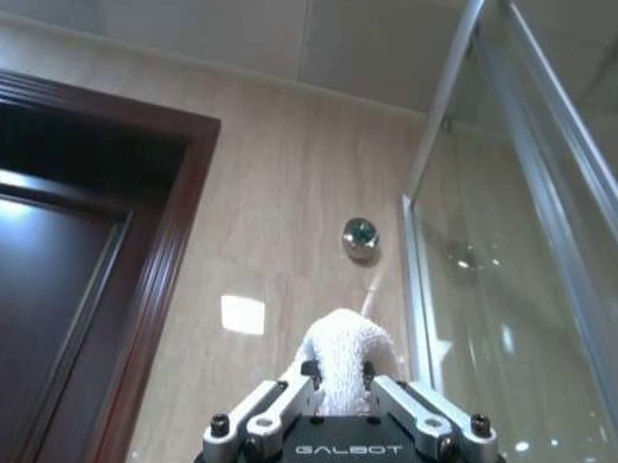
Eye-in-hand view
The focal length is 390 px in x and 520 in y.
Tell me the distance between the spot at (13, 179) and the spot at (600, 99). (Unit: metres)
Close to 1.368 m.

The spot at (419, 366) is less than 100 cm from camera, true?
yes

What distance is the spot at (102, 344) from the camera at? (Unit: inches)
Roughly 30.2 in from the viewpoint.

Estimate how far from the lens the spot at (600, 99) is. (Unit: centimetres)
79.9 cm from the camera.

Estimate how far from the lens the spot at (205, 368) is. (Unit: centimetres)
67.9 cm from the camera.

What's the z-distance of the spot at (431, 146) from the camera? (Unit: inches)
32.7 in or so.

